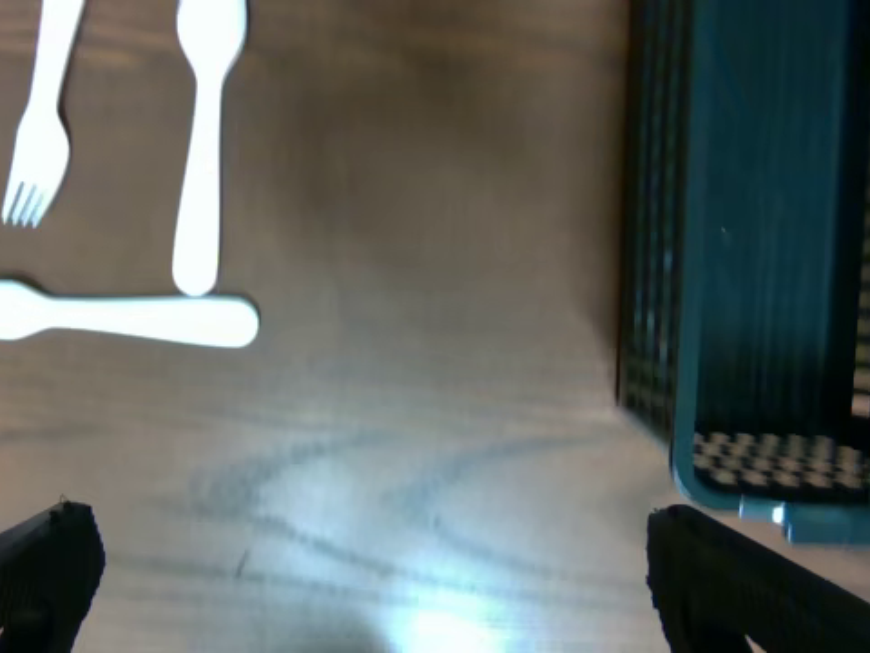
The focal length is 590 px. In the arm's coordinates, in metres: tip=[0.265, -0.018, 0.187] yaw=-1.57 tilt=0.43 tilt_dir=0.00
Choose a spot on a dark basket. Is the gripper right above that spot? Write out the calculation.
Dark basket: at (782, 343)
Where the gripper would land: (361, 386)
Gap right in the image ≈ 0.208 m
Gap up in the image ≈ 0.025 m
Image right, in the arm's axes = (cos(yaw), sin(yaw)) = (cos(-1.57), sin(-1.57)) = (0.001, -1.000)
Image up, in the arm's axes = (-sin(yaw), cos(yaw)) = (1.000, 0.001)
Move = gap right × image right + gap up × image up = 0.208 × (0.001, -1.000) + 0.025 × (1.000, 0.001) = (0.025, -0.208) m
Target = tip + move = (0.265, -0.018) + (0.025, -0.208) = (0.290, -0.226) m
Distance to move = √(0.025² + (-0.208)²) = 0.209 m
Lined up (within 0.02 m)? 0.209 ≥ 0.02, so no
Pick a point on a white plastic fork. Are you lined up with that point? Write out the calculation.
White plastic fork: at (40, 142)
Where the gripper would land: (361, 386)
Gap right in the image ≈ -0.161 m
Gap up in the image ≈ 0.120 m
Image right, in the arm's axes = (cos(yaw), sin(yaw)) = (cos(-1.57), sin(-1.57)) = (0.001, -1.000)
Image up, in the arm's axes = (-sin(yaw), cos(yaw)) = (1.000, 0.001)
Move = gap right × image right + gap up × image up = -0.161 × (0.001, -1.000) + 0.120 × (1.000, 0.001) = (0.120, 0.161) m
Target = tip + move = (0.265, -0.018) + (0.120, 0.161) = (0.385, 0.143) m
Distance to move = √(0.120² + 0.161²) = 0.201 m
Lined up (within 0.02 m)? 0.201 ≥ 0.02, so no
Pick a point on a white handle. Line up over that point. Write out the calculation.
White handle: at (205, 320)
Where the gripper would land: (361, 386)
Gap right in the image ≈ -0.078 m
Gap up in the image ≈ 0.033 m
Image right, in the arm's axes = (cos(yaw), sin(yaw)) = (cos(-1.57), sin(-1.57)) = (0.001, -1.000)
Image up, in the arm's axes = (-sin(yaw), cos(yaw)) = (1.000, 0.001)
Move = gap right × image right + gap up × image up = -0.078 × (0.001, -1.000) + 0.033 × (1.000, 0.001) = (0.033, 0.078) m
Target = tip + move = (0.265, -0.018) + (0.033, 0.078) = (0.298, 0.060) m
Distance to move = √(0.033² + 0.078²) = 0.085 m
Lined up to begin with (within 0.02 m)? 0.085 ≥ 0.02, so no
